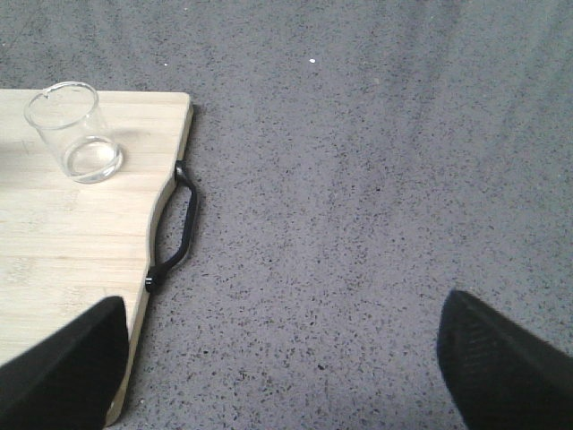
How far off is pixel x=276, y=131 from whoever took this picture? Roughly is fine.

It's about 16 inches away.

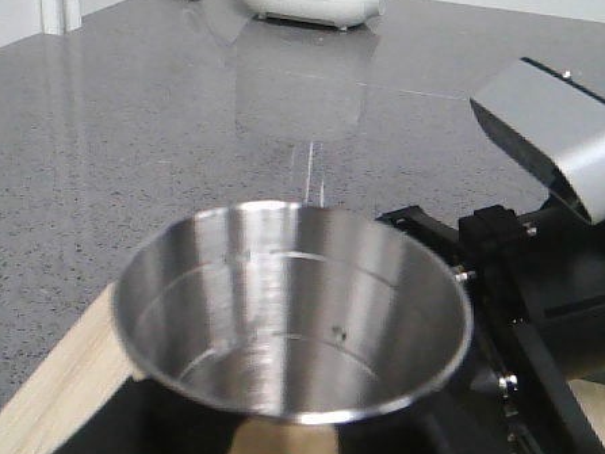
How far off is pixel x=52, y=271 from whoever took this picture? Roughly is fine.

It's about 14 inches away.

